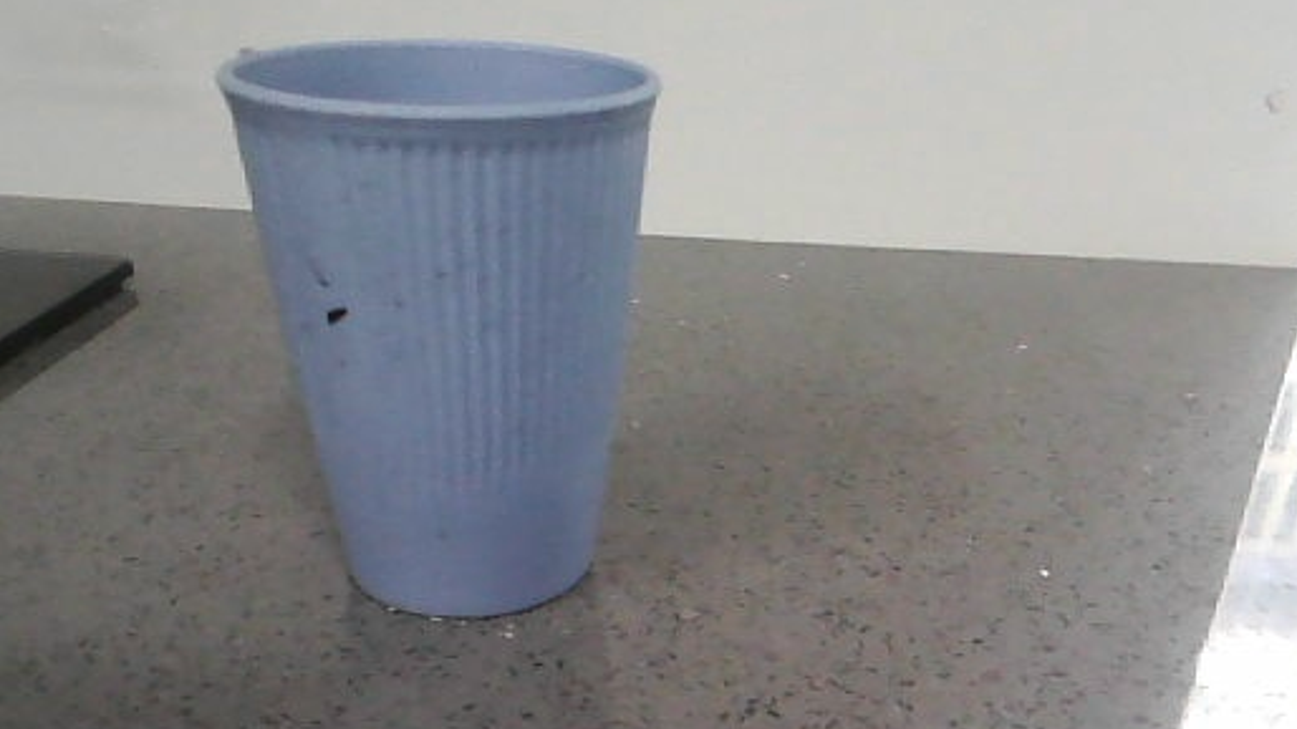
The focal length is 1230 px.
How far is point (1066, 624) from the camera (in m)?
0.279
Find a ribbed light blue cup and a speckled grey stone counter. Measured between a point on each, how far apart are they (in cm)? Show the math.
Ribbed light blue cup: pixel (452, 324), depth ≈ 22.9 cm
Speckled grey stone counter: pixel (937, 604), depth ≈ 28.4 cm
Gap in the image plane ≈ 11.4 cm
Depth gap = 28.4 - 22.9 = 5.5 cm
Straight-line distance = sqrt(gap in the image plane^2 + depth gap^2) = sqrt(11.4^2 + 5.5^2) = 12.7 cm
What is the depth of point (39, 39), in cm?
52.2
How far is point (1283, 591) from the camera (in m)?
0.296
